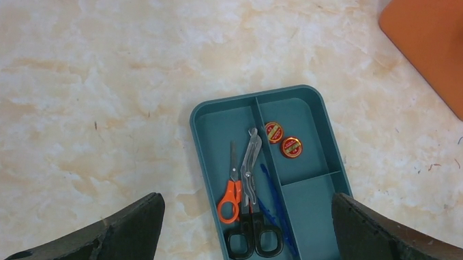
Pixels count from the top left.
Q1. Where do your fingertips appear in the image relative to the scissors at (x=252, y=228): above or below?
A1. above

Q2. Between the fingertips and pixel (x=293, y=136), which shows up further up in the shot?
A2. pixel (x=293, y=136)

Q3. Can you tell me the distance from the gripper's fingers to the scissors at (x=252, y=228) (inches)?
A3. 6.8

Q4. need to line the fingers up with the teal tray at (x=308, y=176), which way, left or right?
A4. right

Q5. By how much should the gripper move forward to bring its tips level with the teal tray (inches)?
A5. 5.2

